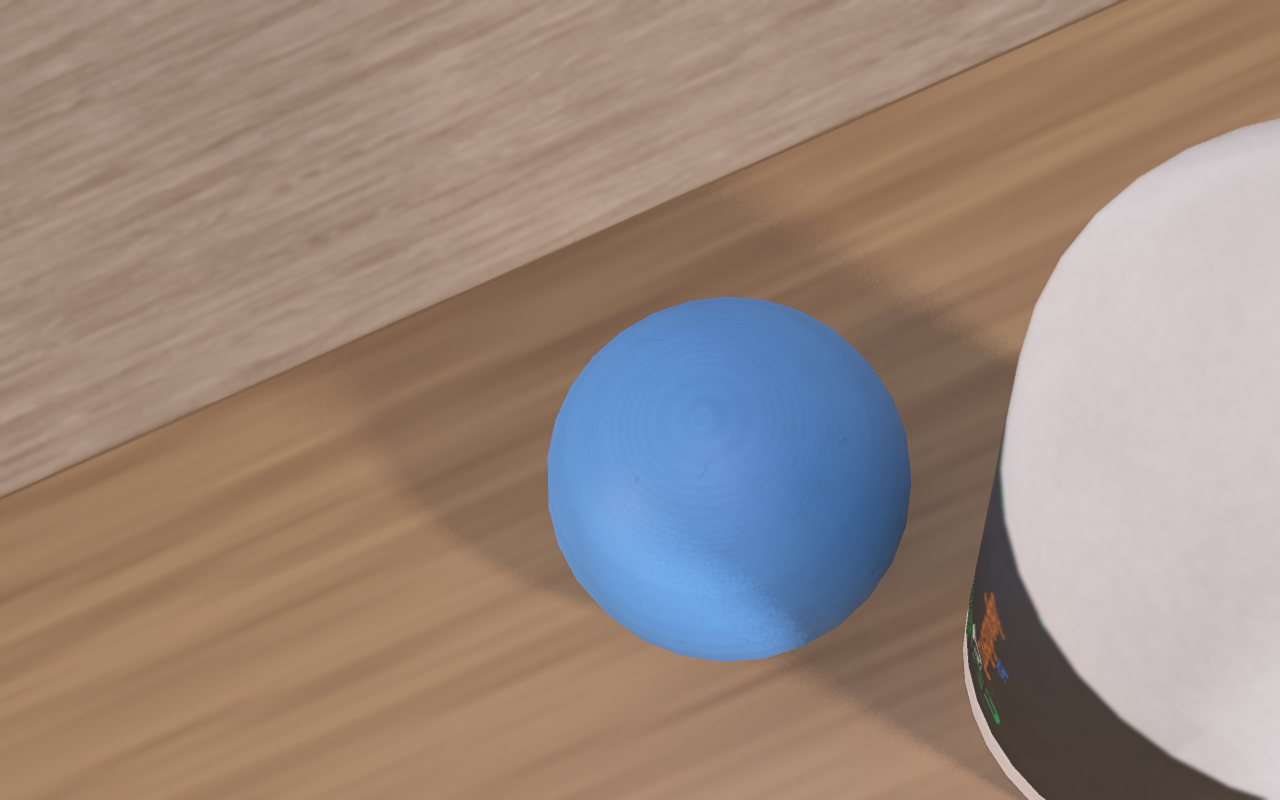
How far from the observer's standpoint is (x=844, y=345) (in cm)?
20.7

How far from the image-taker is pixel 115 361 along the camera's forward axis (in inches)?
53.55

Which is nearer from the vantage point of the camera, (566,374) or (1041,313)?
(1041,313)

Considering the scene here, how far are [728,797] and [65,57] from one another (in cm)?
150.2

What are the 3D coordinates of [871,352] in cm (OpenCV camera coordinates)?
(4.2, -0.9, 25.0)

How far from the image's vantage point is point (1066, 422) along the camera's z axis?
11.4 cm

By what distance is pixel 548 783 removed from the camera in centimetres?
23.3

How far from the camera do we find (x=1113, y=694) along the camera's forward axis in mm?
124

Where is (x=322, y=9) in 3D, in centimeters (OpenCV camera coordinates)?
(-33.9, -41.7, 146.9)

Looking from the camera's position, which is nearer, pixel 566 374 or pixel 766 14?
pixel 566 374

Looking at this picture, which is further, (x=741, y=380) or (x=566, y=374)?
(x=566, y=374)

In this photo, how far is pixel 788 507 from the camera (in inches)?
7.44

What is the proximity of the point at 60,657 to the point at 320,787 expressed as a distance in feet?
0.193

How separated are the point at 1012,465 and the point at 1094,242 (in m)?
0.021

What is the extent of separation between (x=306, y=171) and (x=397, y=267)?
0.516 feet

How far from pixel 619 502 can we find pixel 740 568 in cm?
1.9

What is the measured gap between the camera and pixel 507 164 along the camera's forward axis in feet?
4.460

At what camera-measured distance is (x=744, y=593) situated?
0.630 feet

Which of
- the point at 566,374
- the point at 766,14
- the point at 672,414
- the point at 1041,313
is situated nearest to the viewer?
the point at 1041,313

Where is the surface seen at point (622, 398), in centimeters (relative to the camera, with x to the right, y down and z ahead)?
(-0.2, 0.0, 19.7)

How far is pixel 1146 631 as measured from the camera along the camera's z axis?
11.0cm

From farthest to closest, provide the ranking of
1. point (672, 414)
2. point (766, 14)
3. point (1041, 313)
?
point (766, 14) → point (672, 414) → point (1041, 313)
